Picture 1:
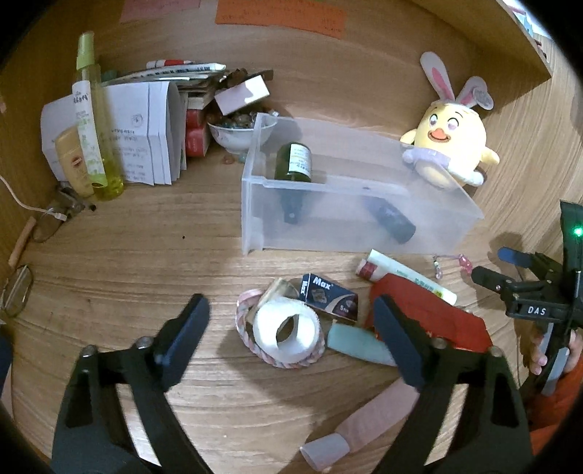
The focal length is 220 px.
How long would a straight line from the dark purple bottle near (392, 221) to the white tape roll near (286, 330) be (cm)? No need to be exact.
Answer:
~13 cm
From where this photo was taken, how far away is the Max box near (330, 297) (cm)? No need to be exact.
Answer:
16 cm.
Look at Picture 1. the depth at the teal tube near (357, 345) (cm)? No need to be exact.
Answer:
It's roughly 14 cm from the lens.
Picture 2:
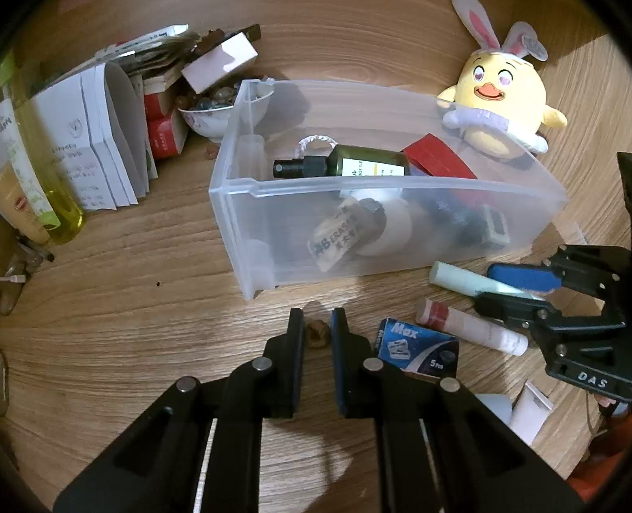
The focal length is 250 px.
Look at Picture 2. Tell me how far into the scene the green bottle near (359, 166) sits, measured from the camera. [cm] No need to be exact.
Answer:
I'd say 15 cm.
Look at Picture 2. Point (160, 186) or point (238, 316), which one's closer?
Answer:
Point (238, 316).
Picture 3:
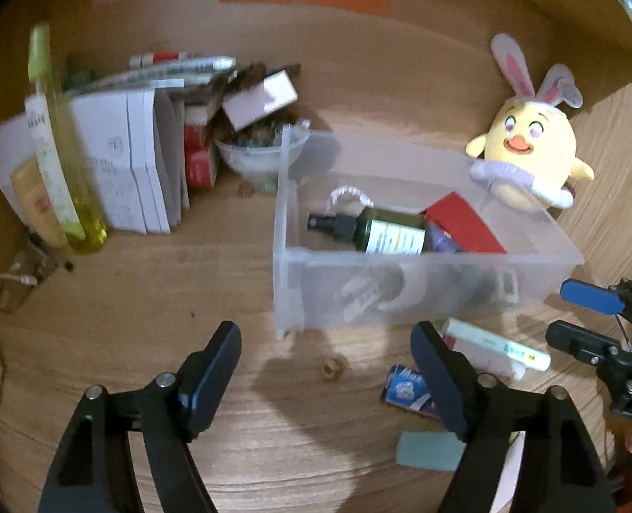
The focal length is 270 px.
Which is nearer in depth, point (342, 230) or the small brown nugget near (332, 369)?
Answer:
That would be the small brown nugget near (332, 369).
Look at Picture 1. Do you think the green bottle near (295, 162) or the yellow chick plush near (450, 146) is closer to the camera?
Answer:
The green bottle is the nearer one.
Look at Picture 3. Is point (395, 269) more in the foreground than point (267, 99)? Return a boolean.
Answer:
True
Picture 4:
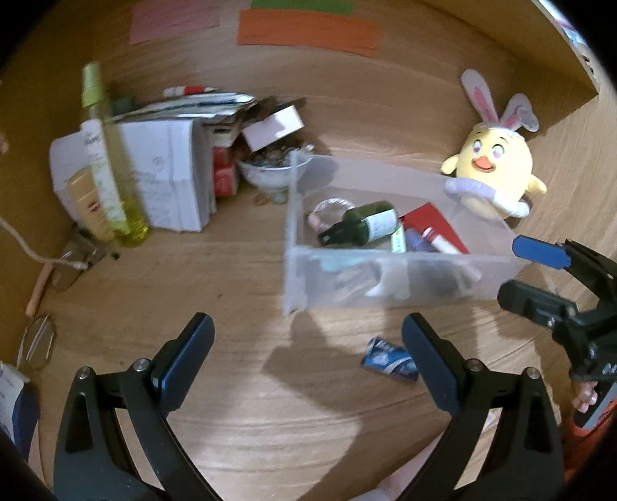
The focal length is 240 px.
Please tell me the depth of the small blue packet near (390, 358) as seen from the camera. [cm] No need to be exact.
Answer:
Depth: 16 cm.
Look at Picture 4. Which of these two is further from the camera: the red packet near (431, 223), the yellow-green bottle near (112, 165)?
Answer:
The more distant is the red packet.
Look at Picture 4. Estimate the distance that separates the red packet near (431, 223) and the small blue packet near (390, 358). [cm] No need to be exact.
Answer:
Somewhere around 18 cm.
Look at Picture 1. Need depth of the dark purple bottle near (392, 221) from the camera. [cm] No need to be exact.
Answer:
About 18 cm from the camera.
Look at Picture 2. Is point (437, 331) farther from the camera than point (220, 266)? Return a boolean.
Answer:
False
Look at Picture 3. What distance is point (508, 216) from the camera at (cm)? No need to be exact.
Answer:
I'd say 25 cm.
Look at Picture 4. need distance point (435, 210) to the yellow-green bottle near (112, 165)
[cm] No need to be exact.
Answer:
About 38 cm apart.
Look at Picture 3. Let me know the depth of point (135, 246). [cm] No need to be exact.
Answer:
Estimated at 21 cm.
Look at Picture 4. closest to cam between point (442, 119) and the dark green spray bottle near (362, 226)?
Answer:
The dark green spray bottle near (362, 226) is closer.
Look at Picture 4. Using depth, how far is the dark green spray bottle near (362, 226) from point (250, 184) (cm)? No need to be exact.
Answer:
It comes to 19 cm.
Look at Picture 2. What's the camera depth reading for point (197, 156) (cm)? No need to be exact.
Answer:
It's roughly 23 cm from the lens.
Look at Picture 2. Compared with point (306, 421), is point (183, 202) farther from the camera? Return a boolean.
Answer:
True
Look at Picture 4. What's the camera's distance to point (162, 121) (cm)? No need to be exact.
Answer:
I'd estimate 16 cm.
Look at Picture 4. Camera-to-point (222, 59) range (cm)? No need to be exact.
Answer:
Point (222, 59) sits about 24 cm away.
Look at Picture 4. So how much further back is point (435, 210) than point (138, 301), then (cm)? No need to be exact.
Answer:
It's 9 cm farther away.
